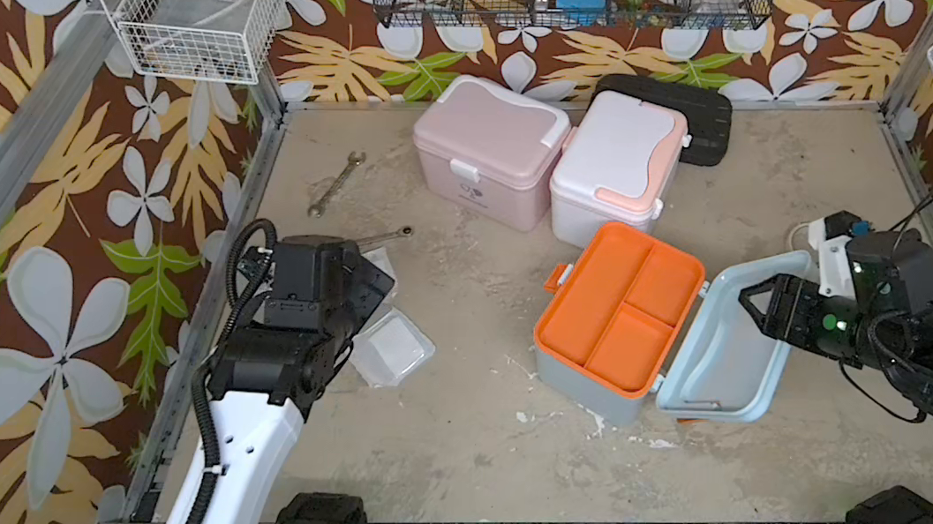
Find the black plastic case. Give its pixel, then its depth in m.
(707, 113), 1.152 m
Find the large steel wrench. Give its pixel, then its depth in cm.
(315, 210), 108.5 cm
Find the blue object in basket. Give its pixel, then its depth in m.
(583, 6), 0.960 m
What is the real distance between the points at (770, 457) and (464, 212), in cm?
57.7
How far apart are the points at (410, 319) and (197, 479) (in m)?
0.485
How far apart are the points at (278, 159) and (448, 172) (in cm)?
37.9
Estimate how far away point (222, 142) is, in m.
1.102
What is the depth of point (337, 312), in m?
0.652
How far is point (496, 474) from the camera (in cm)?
82.9
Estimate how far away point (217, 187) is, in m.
1.084
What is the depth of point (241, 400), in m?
0.502
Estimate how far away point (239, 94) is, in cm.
117.0
